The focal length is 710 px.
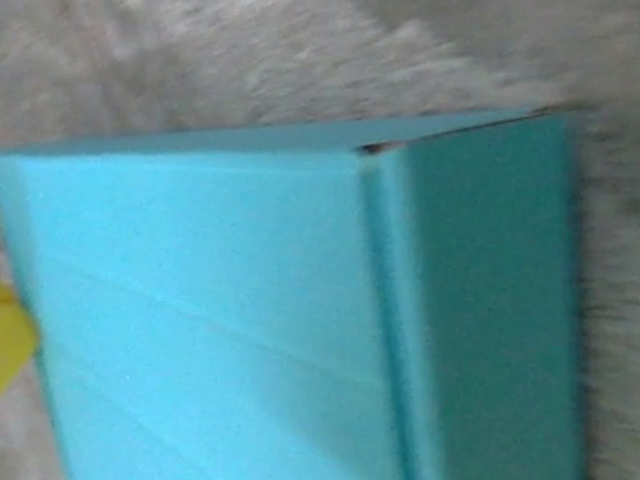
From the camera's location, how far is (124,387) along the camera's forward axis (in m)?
0.171

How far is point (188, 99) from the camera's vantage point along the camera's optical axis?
17.5 cm

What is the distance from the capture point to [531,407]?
0.291 feet

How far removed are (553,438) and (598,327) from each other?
1.6 cm

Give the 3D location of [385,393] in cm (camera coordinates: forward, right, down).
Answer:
(8.2, 0.8, 1.8)

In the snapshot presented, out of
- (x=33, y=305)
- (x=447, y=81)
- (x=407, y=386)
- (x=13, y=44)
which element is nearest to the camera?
(x=407, y=386)

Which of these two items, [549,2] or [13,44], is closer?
[549,2]

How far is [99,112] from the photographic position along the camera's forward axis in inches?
8.81

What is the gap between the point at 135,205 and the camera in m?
0.133

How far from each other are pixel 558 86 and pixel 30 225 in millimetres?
161

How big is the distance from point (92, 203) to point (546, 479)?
0.353 ft

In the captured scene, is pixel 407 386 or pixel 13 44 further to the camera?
pixel 13 44

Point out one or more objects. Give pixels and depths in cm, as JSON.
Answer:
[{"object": "box", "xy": [248, 413], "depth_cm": 11.6}]

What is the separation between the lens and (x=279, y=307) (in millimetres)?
98

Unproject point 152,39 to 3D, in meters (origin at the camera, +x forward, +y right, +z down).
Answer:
(0.184, -0.041, -0.049)

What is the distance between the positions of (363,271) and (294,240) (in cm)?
1.4

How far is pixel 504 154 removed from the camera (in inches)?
3.18

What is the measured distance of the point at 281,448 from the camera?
0.109 metres
